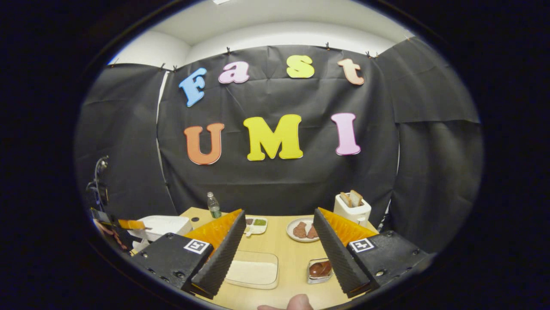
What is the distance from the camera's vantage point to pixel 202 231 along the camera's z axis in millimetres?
90

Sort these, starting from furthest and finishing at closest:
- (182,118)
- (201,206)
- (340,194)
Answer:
(201,206) → (182,118) → (340,194)

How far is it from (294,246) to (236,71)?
1.231 metres

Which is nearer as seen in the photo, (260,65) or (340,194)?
(340,194)

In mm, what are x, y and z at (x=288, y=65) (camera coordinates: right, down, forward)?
(92, -747, 789)

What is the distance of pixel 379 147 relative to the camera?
2.516 feet

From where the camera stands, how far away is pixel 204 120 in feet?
2.689

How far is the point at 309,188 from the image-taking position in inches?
33.38

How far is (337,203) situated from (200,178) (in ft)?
2.871

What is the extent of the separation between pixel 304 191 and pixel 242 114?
68.5cm

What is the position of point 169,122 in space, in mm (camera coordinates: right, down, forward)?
(-771, -282, 748)

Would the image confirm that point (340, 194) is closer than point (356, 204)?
No

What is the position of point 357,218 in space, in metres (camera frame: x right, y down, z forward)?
(0.335, 0.284, 0.446)

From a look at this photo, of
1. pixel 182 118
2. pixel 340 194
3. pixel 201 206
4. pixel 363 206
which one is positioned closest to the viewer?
pixel 363 206

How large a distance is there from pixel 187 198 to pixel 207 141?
521mm

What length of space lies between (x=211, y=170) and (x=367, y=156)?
1.057 metres

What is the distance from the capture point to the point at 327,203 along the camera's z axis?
2.774 ft

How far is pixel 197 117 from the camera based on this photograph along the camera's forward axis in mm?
807

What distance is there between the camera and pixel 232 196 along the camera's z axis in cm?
87.6

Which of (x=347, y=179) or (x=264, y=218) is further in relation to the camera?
(x=347, y=179)

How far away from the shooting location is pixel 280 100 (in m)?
0.816

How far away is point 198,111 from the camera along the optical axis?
0.807 metres

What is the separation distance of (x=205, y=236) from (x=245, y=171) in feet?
2.598
